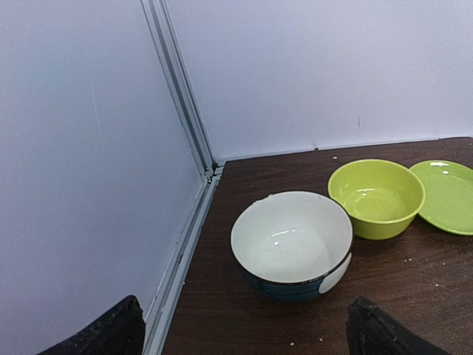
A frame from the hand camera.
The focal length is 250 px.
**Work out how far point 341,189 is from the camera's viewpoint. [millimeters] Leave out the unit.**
289

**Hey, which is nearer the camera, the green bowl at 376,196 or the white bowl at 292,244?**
white bowl

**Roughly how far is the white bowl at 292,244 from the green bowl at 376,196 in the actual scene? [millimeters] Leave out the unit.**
136

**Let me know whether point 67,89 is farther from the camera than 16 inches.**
no

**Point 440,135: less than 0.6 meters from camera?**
yes

